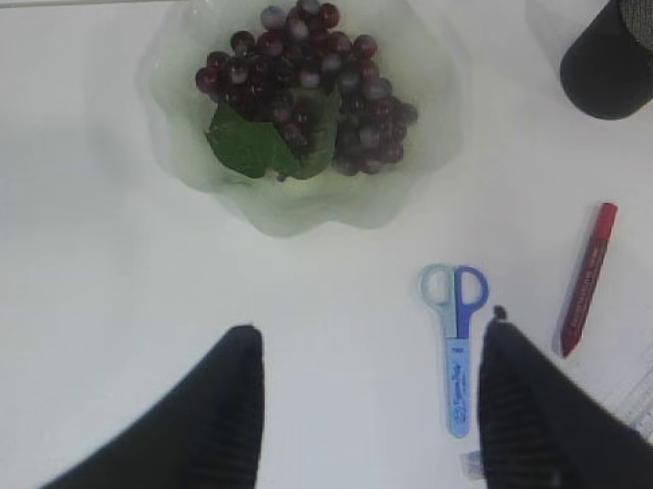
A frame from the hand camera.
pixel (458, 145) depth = 53.0 centimetres
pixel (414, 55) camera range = 49.7 centimetres
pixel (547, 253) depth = 51.6 centimetres
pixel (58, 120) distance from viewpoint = 50.8 centimetres
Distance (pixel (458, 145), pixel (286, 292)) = 18.3 centimetres
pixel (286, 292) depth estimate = 49.3 centimetres
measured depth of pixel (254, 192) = 48.8 centimetres
